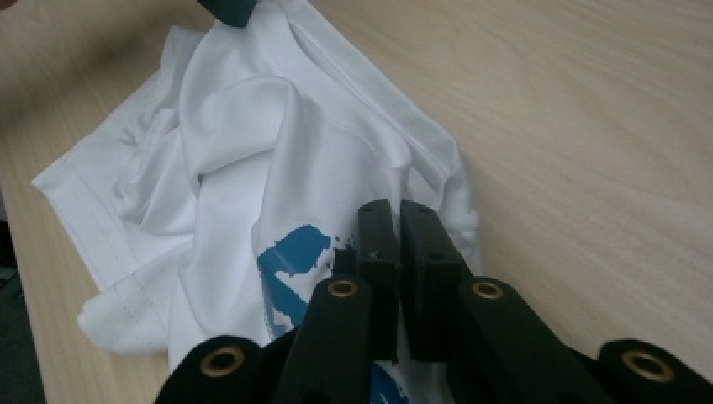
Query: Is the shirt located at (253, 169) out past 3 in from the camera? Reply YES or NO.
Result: YES
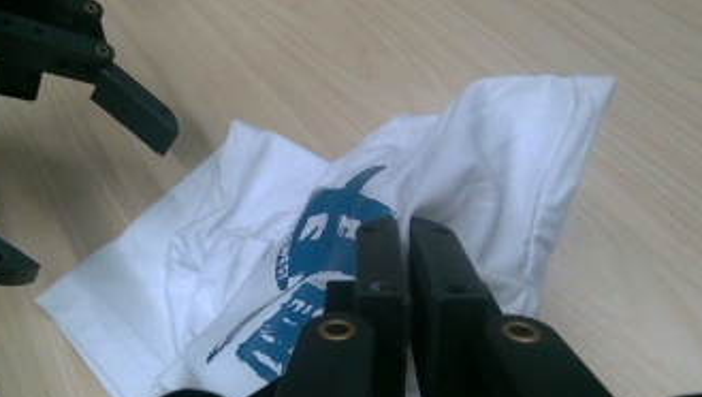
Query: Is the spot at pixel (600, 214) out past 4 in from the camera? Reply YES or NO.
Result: YES
